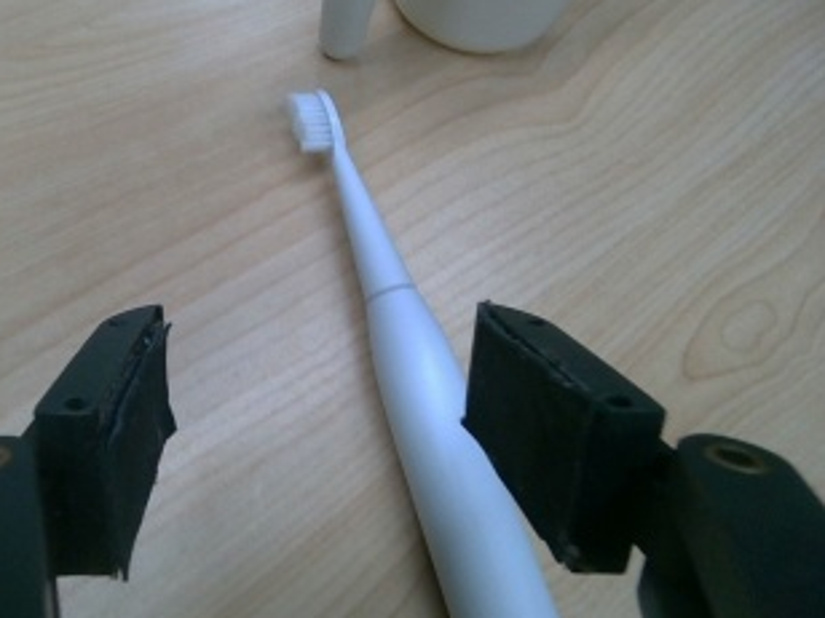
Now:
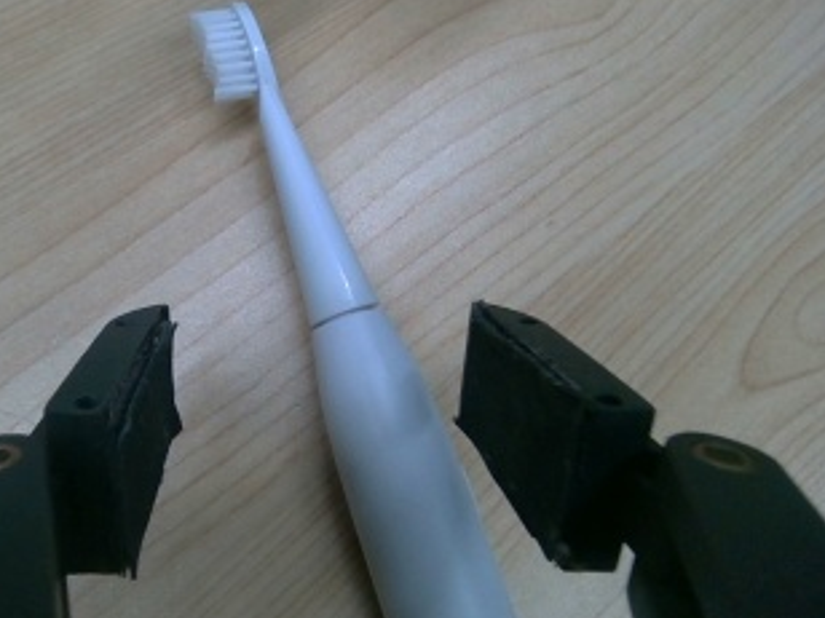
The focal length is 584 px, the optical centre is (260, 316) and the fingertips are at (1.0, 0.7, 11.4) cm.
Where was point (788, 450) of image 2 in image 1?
[721, 425]
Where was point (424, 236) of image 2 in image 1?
[445, 256]
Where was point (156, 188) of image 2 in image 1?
[253, 209]
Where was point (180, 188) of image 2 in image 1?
[270, 210]
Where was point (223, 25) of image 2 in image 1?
[310, 102]
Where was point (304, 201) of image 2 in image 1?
[362, 217]
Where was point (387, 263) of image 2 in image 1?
[418, 272]
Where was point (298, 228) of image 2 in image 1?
[357, 236]
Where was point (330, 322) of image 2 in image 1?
[380, 296]
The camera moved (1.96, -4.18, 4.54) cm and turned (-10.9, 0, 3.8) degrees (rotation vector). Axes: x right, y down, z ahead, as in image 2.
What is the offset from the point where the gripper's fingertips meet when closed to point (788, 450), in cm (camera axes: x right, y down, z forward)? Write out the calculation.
Match in image 1: (721, 425)
Lens distortion: small
Without the rotation = (721, 425) rotated by (10.9, 0, -3.8) degrees = (718, 282)
Parallax in y = 282 − 450 = -168 px
Pixels from centre = 282 − 316 = -34 px
Depth = (focal length × move down − pixels from centre × move ahead) / parallax = (584 × (-4.18) − (-34) × 4.54) / (-168) = (-2441.12 − (-154.36)) / (-168) = -2286.76 / (-168) = 13.6 cm
Right of the camera ≈ 12.5 cm
Down from the camera ≈ 3.2 cm
Offset = (right, down, depth) − fingertips = (12.5, 3.2, 13.6) − (1.0, 0.7, 11.4) = (11.5, 2.5, 2.2) cm
Between the fingers? no
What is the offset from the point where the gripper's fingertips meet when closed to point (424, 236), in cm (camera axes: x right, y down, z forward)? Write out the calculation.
Match in image 1: (445, 256)
Lens distortion: small
Without the rotation = (445, 256) rotated by (10.9, 0, -3.8) degrees = (444, 127)
Parallax in y = 127 − 236 = -109 px
Pixels from centre = 127 − 316 = -189 px
Depth = (focal length × move down − pixels from centre × move ahead) / parallax = (584 × (-4.18) − (-189) × 4.54) / (-109) = (-2441.12 − (-858.06)) / (-109) = -1583.06 / (-109) = 14.5 cm
Right of the camera = (x − centre x) × depth / focal length = (424 − 260) × 14.5 / 584 = 4.1 cm
Down from the camera = (y − centre y) × depth / focal length = (236 − 316) × 14.5 / 584 = -2.0 cm
Offset = (right, down, depth) − fingertips = (4.1, -2.0, 14.5) − (1.0, 0.7, 11.4) = (3.1, -2.7, 3.1) cm
Between the fingers? no
